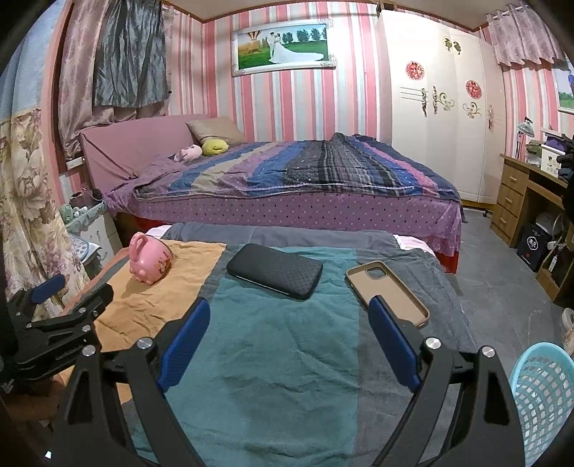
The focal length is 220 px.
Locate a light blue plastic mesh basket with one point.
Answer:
(545, 399)

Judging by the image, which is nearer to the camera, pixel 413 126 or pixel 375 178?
pixel 375 178

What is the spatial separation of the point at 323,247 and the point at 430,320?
23.5 cm

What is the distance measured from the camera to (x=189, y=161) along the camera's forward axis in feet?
5.17

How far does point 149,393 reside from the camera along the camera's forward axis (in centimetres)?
4.5

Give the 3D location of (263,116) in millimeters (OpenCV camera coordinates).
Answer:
(-305, -1530, 2539)

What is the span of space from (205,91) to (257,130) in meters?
1.01

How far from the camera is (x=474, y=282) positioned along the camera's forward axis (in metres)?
0.92

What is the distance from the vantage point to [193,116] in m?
2.26

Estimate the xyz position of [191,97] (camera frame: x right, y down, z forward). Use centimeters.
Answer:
(-123.4, -177.5, 224.8)

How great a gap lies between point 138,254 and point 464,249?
179.1 centimetres

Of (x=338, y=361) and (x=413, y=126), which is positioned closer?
(x=338, y=361)

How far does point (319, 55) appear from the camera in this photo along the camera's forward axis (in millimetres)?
2003

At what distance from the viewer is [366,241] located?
1.378ft

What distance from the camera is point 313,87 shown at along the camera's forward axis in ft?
7.38

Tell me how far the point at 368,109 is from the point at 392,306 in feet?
8.82

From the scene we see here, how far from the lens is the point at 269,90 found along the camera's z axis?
235.6cm
